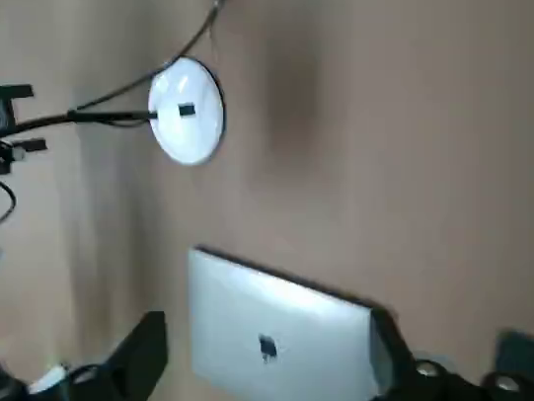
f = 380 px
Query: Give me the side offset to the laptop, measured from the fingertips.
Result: right 1.2 cm
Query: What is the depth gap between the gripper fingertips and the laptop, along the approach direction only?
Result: 29.1 cm
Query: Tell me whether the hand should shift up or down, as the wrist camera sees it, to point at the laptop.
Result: down
